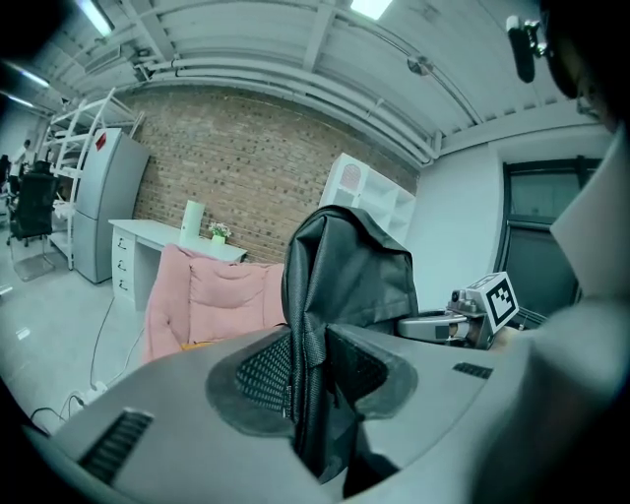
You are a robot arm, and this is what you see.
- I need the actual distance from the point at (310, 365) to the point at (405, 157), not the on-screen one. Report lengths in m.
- approx 2.31 m
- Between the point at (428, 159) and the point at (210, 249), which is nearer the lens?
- Pretty sure it's the point at (210, 249).
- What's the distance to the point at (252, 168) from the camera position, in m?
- Its depth is about 1.28 m.
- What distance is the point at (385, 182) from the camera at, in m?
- 1.33 m, roughly.
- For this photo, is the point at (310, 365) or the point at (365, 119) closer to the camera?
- The point at (310, 365) is closer to the camera.
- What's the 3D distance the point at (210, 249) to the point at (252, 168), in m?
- Looks like 0.86 m.
